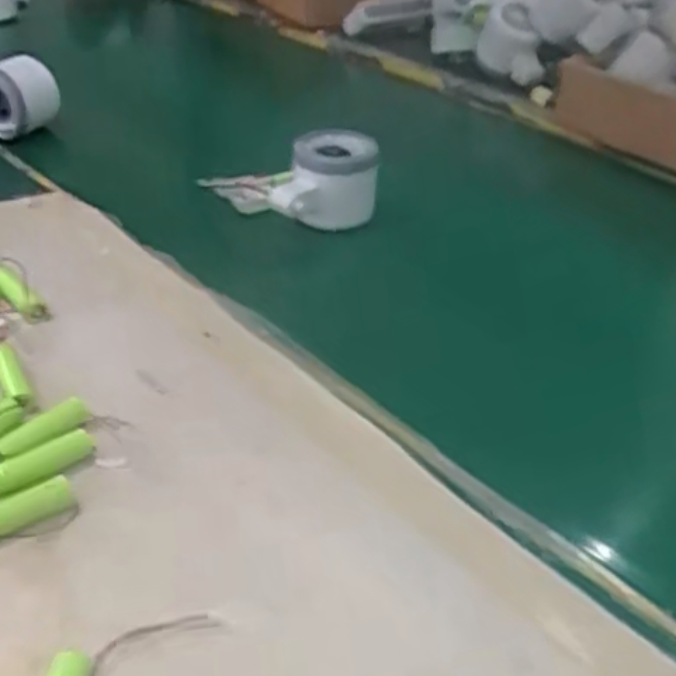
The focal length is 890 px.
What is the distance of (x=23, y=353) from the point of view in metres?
0.48

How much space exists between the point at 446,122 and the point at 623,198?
0.608ft

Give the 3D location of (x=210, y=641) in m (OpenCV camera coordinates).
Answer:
(-0.049, 0.116, 0.329)

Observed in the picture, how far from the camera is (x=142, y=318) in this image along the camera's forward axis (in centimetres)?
53.1

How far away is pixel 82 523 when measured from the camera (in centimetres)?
37.9

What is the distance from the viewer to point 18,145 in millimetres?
805

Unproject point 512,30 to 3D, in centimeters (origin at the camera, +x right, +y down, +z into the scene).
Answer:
(16.6, -29.4, 91.2)

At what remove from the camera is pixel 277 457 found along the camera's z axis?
42.5 cm

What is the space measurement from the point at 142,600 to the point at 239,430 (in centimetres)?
11.6

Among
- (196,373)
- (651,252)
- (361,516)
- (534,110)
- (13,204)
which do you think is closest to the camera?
(361,516)

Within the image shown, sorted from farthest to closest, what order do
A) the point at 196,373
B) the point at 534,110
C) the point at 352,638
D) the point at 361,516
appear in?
1. the point at 534,110
2. the point at 196,373
3. the point at 361,516
4. the point at 352,638

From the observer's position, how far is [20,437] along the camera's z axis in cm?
40.6

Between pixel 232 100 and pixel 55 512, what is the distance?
43.30 inches

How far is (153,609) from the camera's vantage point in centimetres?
34.1

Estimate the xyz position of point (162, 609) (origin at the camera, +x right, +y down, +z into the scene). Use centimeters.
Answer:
(-7.0, 10.7, 34.1)

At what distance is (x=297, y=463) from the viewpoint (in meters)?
0.42

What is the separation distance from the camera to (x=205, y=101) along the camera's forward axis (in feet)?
4.70

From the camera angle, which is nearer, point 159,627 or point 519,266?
point 159,627

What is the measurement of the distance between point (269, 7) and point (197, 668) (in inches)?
38.23

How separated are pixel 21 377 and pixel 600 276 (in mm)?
514

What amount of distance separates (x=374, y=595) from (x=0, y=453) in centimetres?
18.4

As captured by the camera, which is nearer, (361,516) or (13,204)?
(361,516)

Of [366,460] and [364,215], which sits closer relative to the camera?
[366,460]
